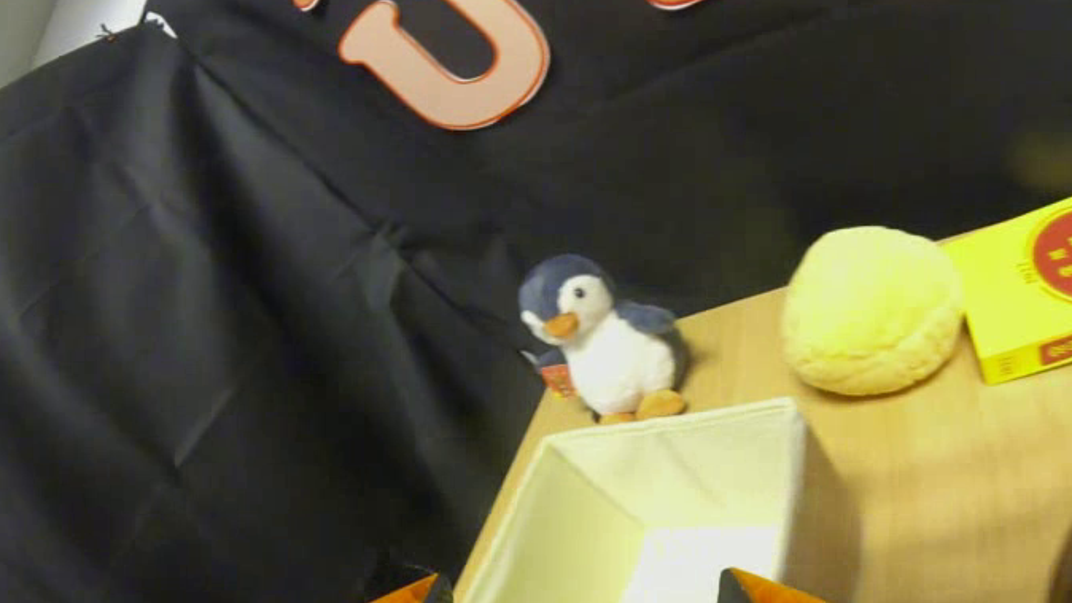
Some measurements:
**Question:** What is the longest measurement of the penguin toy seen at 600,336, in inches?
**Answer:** 8.1 in

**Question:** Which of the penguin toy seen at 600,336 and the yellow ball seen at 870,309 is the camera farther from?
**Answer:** the penguin toy

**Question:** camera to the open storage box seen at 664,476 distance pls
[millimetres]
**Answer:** 346 mm

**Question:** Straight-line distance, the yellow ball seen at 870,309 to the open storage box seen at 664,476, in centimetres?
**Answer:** 20.3 cm

